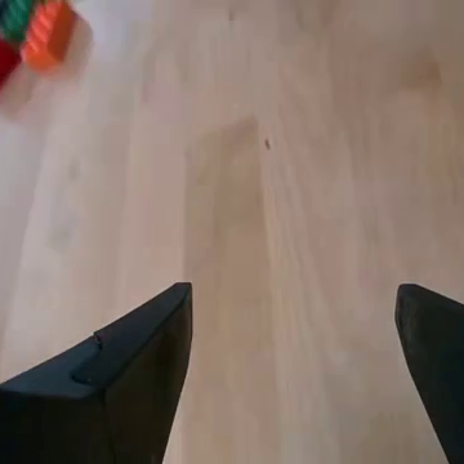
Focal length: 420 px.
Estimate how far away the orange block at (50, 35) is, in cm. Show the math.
True span: about 3.8 cm
Endpoints: (29, 28), (68, 41)
Apparent span = sqrt((68 - 29)^2 + (41 - 28)^2) = 41 px
Distance = focal length * true span / apparent span = 420 * 3.8 / 41 = 38.9 cm
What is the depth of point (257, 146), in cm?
22.4
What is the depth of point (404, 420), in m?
0.144
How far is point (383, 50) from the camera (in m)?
0.209
